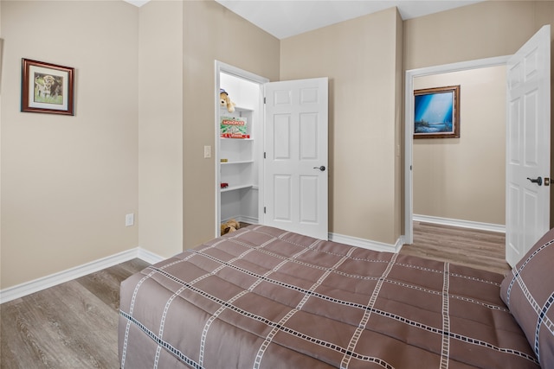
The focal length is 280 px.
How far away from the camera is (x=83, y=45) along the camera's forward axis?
8.59ft

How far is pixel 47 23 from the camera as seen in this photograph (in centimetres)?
238

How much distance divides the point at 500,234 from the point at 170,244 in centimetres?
444

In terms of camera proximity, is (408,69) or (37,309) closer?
(37,309)

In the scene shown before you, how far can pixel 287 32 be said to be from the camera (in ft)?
12.2

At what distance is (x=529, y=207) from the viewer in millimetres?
2455

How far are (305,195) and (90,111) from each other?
2.49 metres

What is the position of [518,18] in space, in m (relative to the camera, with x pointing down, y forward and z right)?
(-1.66, 2.82, 2.41)

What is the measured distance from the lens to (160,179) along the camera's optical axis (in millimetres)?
2896

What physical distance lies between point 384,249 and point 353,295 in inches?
95.9

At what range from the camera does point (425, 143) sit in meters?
4.71

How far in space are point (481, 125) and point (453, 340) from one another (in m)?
4.49

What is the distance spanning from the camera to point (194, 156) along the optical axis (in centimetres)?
279

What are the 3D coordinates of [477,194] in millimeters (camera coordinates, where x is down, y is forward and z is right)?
(146, 4316, 3064)

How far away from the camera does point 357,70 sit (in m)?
3.38

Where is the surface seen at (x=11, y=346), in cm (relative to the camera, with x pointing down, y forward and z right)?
(99, 173, -162)

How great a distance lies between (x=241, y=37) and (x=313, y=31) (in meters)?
1.01

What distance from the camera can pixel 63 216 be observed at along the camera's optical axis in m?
2.56

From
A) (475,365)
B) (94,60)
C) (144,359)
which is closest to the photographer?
(475,365)

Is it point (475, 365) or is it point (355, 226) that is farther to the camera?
point (355, 226)

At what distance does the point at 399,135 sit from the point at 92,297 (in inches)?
137

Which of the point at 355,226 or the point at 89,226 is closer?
the point at 89,226

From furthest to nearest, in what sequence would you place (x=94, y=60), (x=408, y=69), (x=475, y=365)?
(x=408, y=69)
(x=94, y=60)
(x=475, y=365)
